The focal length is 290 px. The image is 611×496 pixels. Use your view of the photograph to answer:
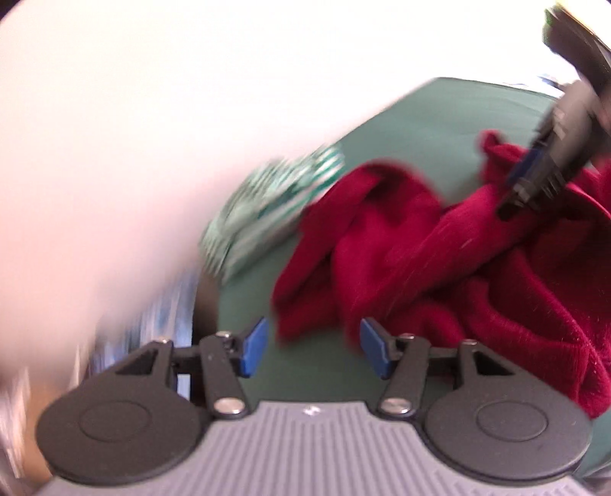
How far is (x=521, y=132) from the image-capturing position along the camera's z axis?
0.351m

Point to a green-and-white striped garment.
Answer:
(275,194)

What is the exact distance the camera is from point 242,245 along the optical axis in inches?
19.13

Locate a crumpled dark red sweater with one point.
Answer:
(439,260)

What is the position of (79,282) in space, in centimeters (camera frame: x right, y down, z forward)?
(-71.3, 7.8, 63.9)

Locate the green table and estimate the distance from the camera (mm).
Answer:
(419, 122), 531 mm

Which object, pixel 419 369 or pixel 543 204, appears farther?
pixel 543 204

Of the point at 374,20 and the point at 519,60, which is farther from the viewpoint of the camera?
the point at 519,60

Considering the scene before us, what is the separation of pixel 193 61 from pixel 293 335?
61.4 cm

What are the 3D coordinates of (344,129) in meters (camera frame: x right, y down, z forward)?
(0.070, -0.334, 0.703)

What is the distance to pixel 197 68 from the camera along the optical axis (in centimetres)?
50.9

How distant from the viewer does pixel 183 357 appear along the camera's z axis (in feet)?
0.296

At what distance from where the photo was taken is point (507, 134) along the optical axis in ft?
1.205

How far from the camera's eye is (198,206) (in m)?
0.682

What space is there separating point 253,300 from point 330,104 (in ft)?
1.700

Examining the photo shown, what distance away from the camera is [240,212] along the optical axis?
1.605 feet

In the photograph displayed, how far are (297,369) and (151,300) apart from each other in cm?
64.6

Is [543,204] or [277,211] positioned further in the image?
[277,211]

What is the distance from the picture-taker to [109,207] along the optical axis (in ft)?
1.934

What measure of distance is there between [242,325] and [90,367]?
58.5 centimetres
